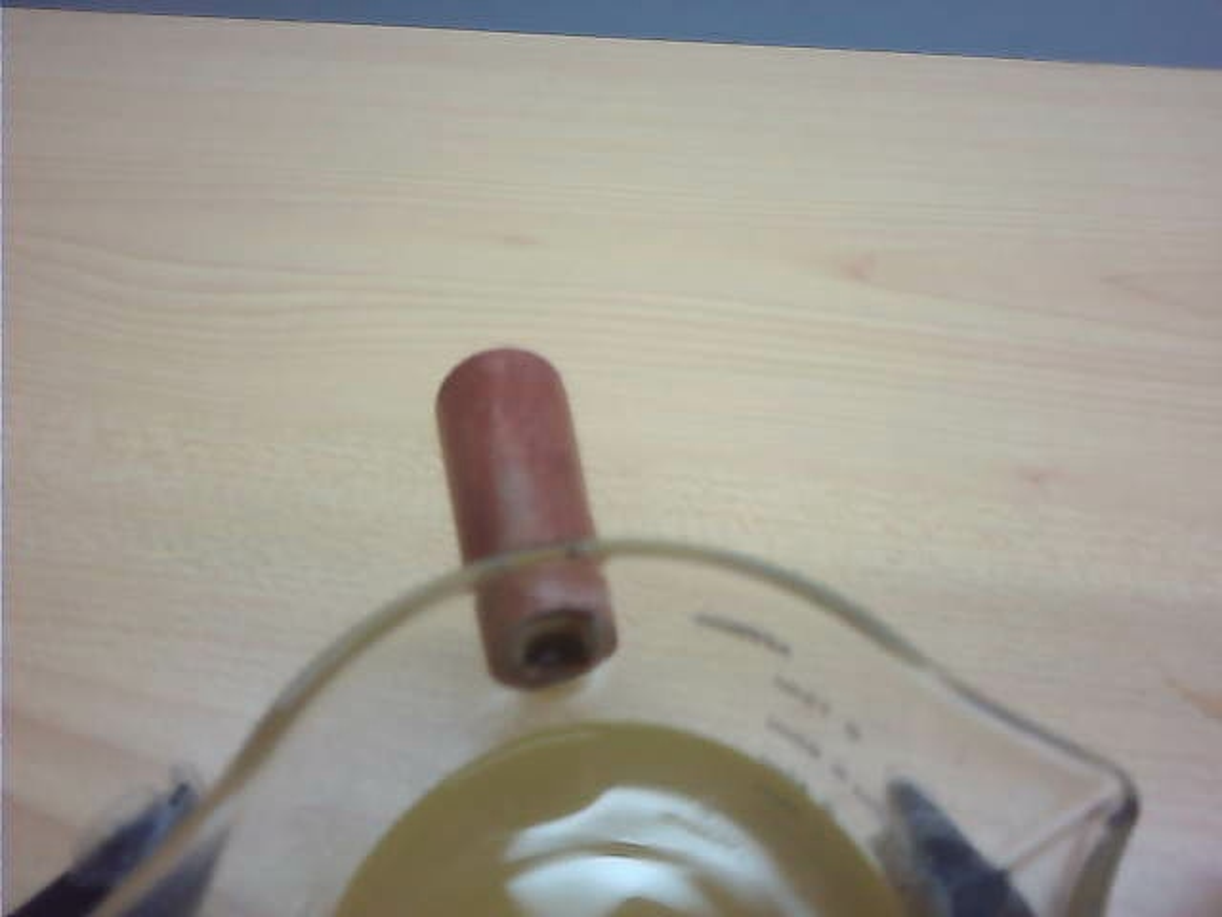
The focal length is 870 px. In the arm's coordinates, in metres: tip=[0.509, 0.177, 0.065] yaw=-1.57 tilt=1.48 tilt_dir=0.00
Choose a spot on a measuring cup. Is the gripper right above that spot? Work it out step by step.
Measuring cup: at (982, 812)
Going straight down, the gripper lands at: (549, 884)
Offset right in the picture ≈ 0.057 m
Offset up in the picture ≈ 0.012 m
Picture right, in the arm's axes = (cos(yaw), sin(yaw)) = (cos(-1.57), sin(-1.57)) = (0.001, -1.000)
Picture up, in the arm's axes = (-sin(yaw), cos(yaw)) = (1.000, 0.001)
Move = offset right × picture right + offset up × picture up = 0.057 × (0.001, -1.000) + 0.012 × (1.000, 0.001) = (0.012, -0.057) m
Goal = tip + move = (0.509, 0.177) + (0.012, -0.057) = (0.521, 0.120) m
Distance to move = √(0.012² + (-0.057)²) = 0.058 m
Lined up (within 0.02 m)? 0.058 ≥ 0.02, so no
